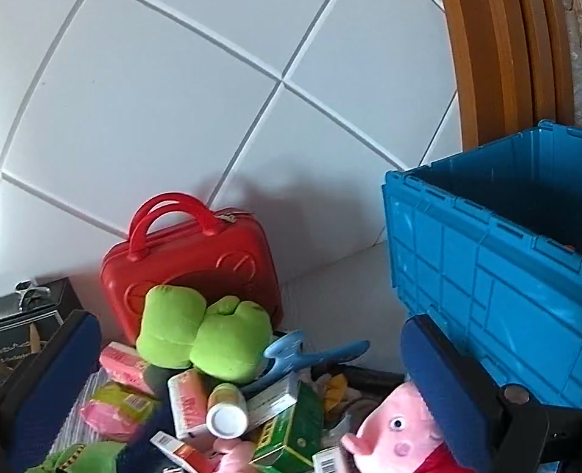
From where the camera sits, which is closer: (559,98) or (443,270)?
(443,270)

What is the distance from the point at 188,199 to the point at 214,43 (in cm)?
30.5

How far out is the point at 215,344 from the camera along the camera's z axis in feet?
1.684

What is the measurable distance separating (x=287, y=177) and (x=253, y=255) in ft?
0.783

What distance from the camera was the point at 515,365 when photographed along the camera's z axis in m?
0.325

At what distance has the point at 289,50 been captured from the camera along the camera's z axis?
694 millimetres

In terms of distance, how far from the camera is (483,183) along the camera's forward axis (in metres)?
0.576

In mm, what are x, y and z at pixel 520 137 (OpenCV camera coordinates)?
(431, -171, 586)

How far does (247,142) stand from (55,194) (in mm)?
400

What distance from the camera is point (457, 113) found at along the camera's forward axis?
908 millimetres

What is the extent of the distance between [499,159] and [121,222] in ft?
2.370

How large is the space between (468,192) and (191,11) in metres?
0.592

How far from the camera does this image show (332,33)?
71.1cm

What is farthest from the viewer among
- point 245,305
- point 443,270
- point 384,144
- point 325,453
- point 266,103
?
point 384,144

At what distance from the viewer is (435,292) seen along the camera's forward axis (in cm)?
45.7

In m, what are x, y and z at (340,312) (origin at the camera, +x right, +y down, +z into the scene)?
(0.099, 0.152, 0.734)

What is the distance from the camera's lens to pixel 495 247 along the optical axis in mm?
331

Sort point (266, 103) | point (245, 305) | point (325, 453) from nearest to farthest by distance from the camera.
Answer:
1. point (325, 453)
2. point (245, 305)
3. point (266, 103)

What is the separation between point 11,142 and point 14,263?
25.9 cm

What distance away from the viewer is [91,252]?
69.2 cm

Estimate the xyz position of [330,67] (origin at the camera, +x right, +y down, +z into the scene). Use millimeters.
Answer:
(91, -354, 738)

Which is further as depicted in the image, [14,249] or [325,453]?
[14,249]

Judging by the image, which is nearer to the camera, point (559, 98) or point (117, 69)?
point (117, 69)
